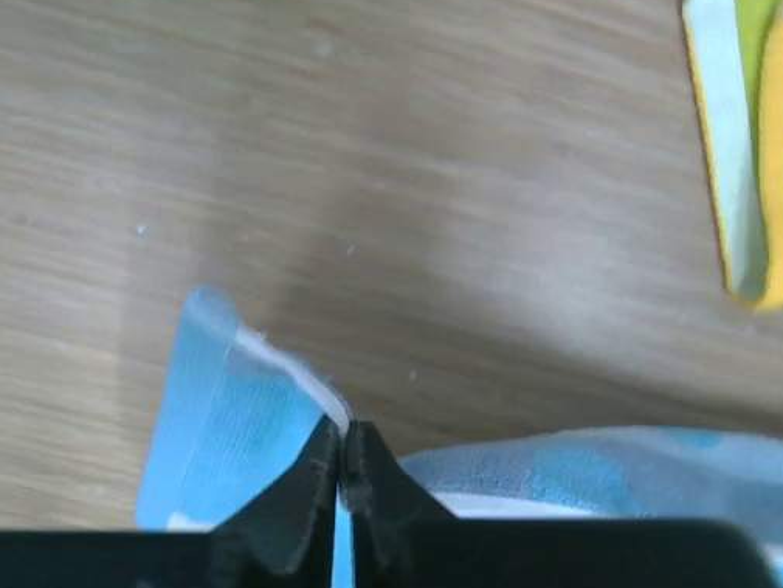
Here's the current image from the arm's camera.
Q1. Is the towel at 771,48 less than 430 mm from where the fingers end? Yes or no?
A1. yes

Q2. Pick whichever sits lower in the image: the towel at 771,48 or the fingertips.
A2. the fingertips

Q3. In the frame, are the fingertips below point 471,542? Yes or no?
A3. no

